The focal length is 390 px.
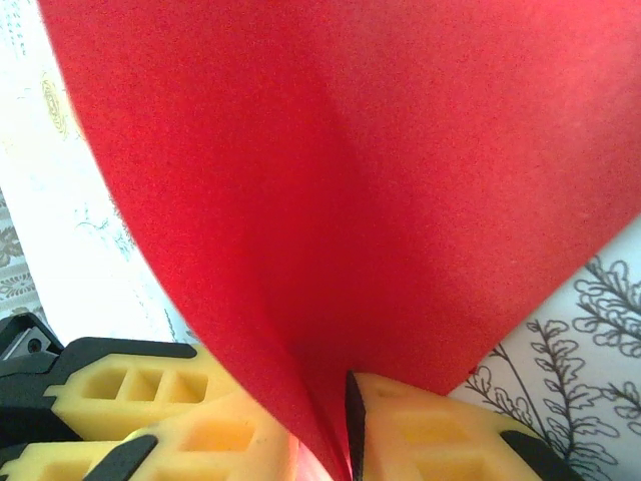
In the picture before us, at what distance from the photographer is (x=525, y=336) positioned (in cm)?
6.0

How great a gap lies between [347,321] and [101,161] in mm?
55

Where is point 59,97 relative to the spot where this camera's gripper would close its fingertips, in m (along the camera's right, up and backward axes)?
(-0.134, 0.107, -0.101)

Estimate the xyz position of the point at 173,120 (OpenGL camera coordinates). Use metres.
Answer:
(-0.025, 0.020, -0.066)

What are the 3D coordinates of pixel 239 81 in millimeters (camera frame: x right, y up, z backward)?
(-15, 28, -69)

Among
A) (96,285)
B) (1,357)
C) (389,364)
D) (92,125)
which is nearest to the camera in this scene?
(92,125)

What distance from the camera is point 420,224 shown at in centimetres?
6.6

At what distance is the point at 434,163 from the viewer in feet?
0.201

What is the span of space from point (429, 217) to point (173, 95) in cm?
4.7

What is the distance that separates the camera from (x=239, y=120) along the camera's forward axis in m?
0.071

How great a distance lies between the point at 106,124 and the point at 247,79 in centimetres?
2.5

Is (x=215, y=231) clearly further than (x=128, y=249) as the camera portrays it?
No

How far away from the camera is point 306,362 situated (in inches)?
3.52

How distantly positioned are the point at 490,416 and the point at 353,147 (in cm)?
5.3

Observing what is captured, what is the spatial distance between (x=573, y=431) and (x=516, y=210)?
1.40 inches

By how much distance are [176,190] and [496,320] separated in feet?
0.188

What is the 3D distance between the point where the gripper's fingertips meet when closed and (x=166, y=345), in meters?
0.057

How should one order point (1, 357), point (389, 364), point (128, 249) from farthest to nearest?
point (128, 249)
point (1, 357)
point (389, 364)

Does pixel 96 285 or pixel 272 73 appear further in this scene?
pixel 96 285

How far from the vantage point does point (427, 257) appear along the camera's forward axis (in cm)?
6.7

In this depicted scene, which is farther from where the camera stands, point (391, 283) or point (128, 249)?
point (128, 249)

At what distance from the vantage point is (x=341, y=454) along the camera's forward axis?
8.7cm

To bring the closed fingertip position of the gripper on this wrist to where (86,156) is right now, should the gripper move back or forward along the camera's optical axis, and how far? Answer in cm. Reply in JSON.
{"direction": "forward", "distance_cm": 9.9}

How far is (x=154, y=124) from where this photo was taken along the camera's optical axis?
6.5 cm

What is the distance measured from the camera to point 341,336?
0.280 ft

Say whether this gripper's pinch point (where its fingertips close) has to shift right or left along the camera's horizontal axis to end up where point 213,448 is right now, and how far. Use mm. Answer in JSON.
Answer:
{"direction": "left", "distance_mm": 21}

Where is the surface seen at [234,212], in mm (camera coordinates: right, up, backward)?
(-17, 5, -75)
